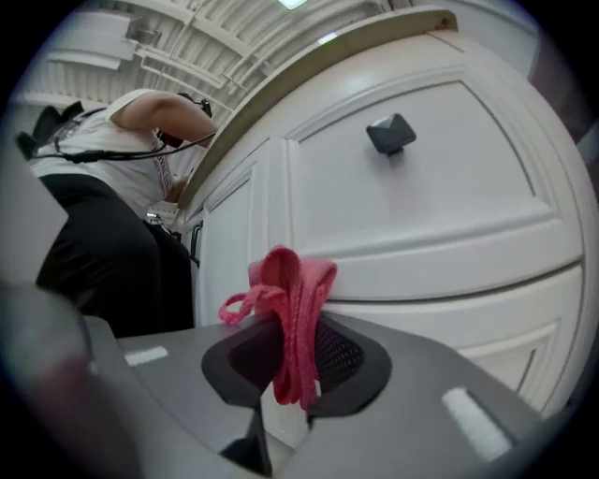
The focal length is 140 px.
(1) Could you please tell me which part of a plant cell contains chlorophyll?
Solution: The chloroplasts
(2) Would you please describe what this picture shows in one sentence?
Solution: A gripper holds a bunched pinkish-red fabric item in front of kitchen-style cabinets, while a person in a light top and black trousers stands at the counter to the left.
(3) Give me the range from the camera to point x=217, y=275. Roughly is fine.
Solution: From the viewpoint of this photo, point x=217, y=275 is 24 centimetres away.
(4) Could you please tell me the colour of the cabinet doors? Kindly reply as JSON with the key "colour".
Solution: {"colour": "white"}
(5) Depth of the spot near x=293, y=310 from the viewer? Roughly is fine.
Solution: The spot near x=293, y=310 sits 9 centimetres from the camera.
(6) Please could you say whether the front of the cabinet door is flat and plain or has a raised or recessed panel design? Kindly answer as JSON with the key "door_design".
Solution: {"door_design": "raised or recessed panel design"}
